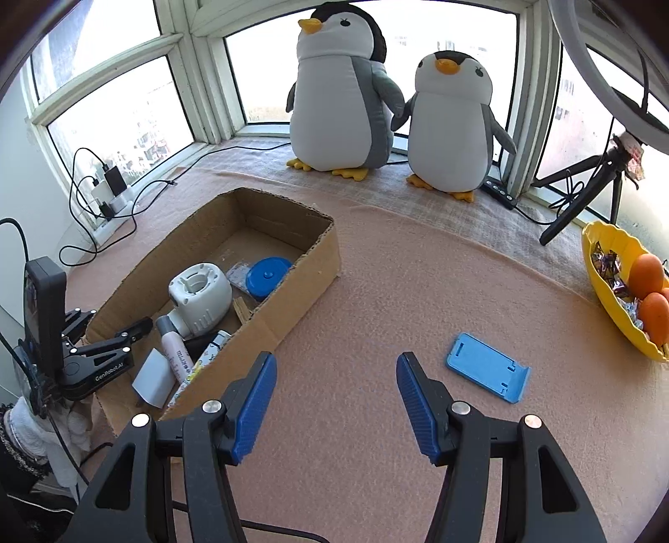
Query: For the blue phone stand seen at [487, 366] and the spot at pixel [268, 272], which is farther from the camera? Return JSON.
Result: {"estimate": "spot at pixel [268, 272]"}
Query: For the spot at pixel [231, 396] and the spot at pixel [255, 227], which is farther from the camera? Return JSON.
Result: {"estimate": "spot at pixel [255, 227]"}
Query: For the spot at pixel [466, 139] and the spot at pixel [288, 376], which is farther from the camera? Return JSON.
Result: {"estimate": "spot at pixel [466, 139]"}
